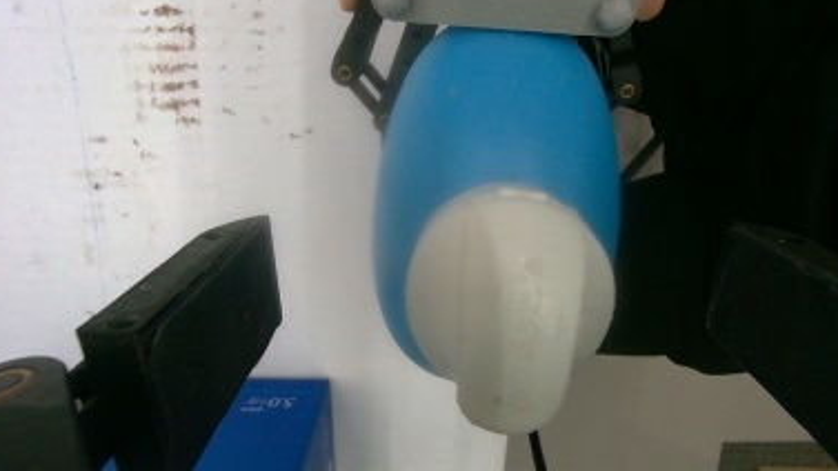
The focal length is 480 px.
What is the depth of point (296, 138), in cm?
32.9
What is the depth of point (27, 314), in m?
0.345
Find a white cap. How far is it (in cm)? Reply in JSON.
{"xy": [512, 281], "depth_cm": 8.4}
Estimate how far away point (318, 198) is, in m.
0.341
